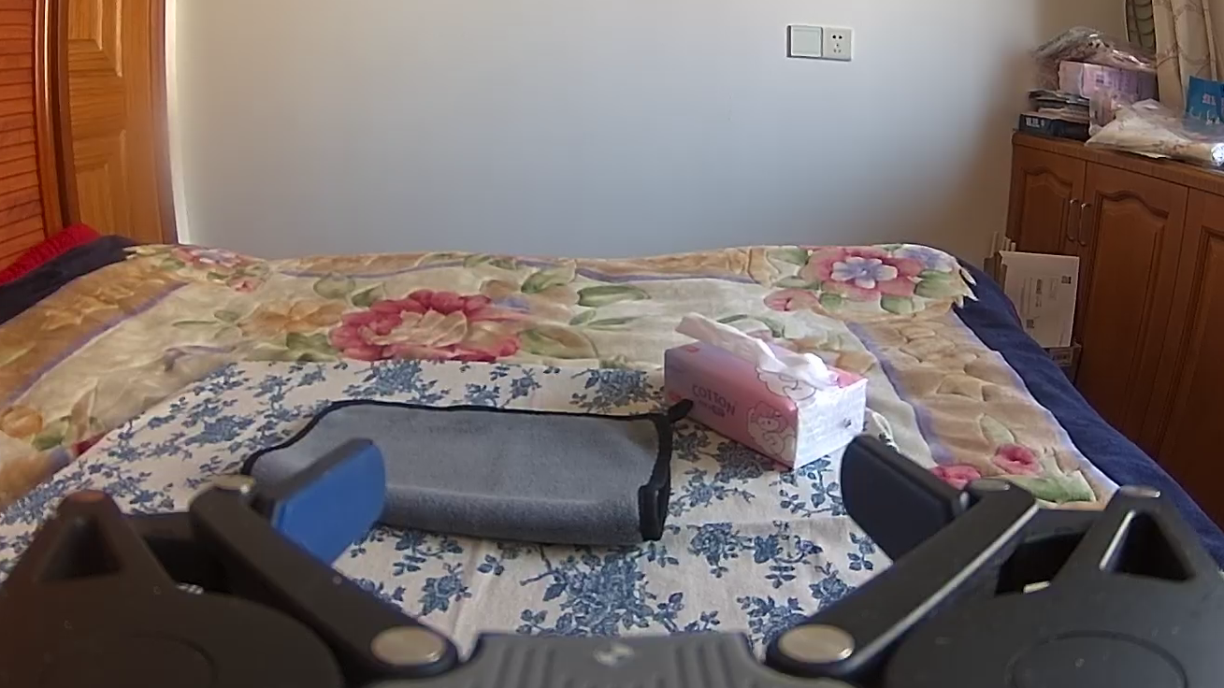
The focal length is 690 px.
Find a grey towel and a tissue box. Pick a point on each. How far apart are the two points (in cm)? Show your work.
Grey towel: pixel (469, 470), depth ≈ 48.9 cm
Tissue box: pixel (786, 420), depth ≈ 49.8 cm
Gap in the image plane ≈ 23.7 cm
Depth gap = 49.8 - 48.9 = 0.9 cm
Total distance = √(gap in the image plane² + depth gap²) = √(23.7² + 0.9²) = 23.7 cm
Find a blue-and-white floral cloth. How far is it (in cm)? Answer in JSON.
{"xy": [760, 547], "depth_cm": 40.9}
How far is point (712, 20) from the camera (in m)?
1.705
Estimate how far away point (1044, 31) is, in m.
1.613
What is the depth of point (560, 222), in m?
1.878
